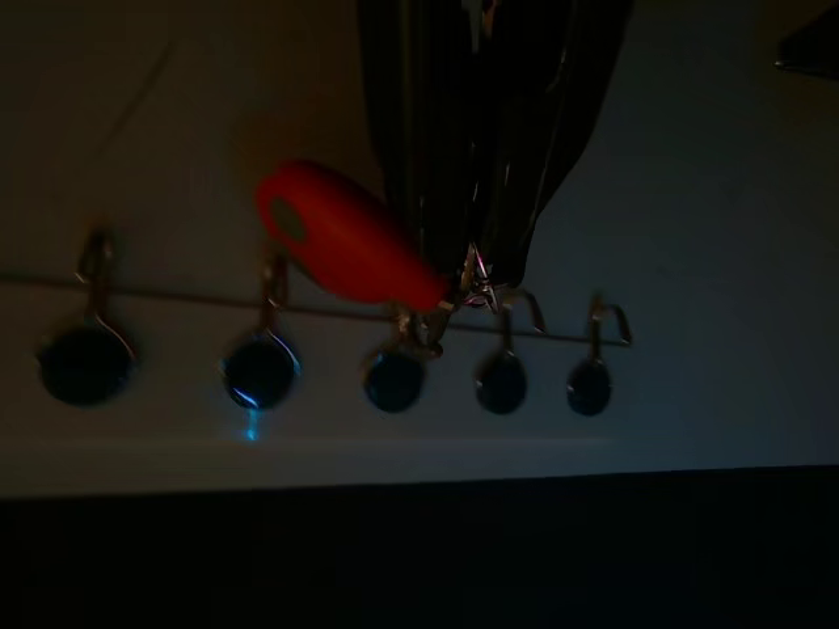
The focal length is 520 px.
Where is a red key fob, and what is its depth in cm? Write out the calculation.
Pixel: (336, 229)
Edge pixels: (277, 170), (417, 310)
Span in pixels = sqrt((417 - 277)**2 + (310 - 170)**2) = 198 px
True span ~ 3.8 cm
Distance = focal length * true span / span in pixels = 520 * 3.8 / 198 = 10.0 cm
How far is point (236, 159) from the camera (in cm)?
12.5
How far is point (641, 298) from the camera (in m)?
0.191
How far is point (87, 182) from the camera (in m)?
0.114
